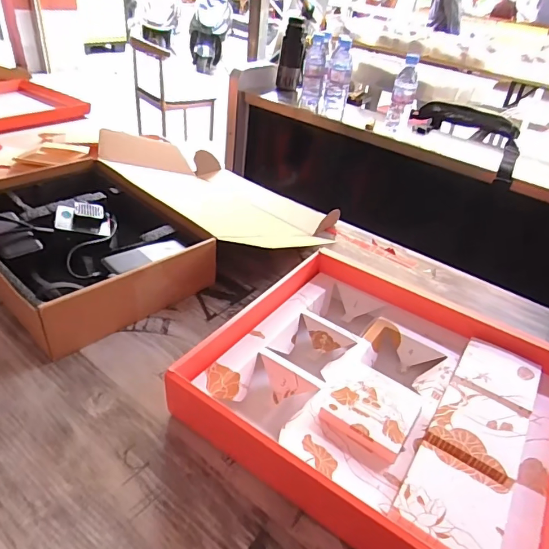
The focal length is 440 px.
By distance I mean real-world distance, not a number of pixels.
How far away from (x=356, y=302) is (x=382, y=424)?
0.235 meters

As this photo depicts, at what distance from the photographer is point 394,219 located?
6.859 feet

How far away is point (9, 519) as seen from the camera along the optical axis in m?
0.386

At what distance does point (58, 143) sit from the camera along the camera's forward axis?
0.985 m

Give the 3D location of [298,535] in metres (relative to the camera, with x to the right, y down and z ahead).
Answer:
(0.022, 0.239, 0.400)

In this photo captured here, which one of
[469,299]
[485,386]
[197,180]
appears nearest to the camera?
[485,386]

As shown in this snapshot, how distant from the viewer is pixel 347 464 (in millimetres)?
417

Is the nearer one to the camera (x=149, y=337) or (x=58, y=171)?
(x=149, y=337)

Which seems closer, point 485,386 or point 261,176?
point 485,386

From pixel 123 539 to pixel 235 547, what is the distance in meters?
0.098

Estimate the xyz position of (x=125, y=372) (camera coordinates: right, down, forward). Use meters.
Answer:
(-0.182, 0.120, 0.533)

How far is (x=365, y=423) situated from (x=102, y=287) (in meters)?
0.345

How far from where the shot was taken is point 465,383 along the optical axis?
0.502 meters

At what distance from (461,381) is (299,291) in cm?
24.6

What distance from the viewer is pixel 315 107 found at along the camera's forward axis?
128.4cm

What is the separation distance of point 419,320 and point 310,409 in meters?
0.229

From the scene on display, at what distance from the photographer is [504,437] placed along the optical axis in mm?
438

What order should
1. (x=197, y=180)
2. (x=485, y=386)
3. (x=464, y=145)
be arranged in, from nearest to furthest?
(x=485, y=386) → (x=197, y=180) → (x=464, y=145)

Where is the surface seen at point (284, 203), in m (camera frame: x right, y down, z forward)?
(0.024, -0.171, 1.043)

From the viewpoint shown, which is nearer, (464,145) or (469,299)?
(469,299)

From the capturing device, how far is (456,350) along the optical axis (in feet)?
1.814

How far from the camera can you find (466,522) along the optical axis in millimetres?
367

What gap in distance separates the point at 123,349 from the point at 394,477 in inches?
14.07
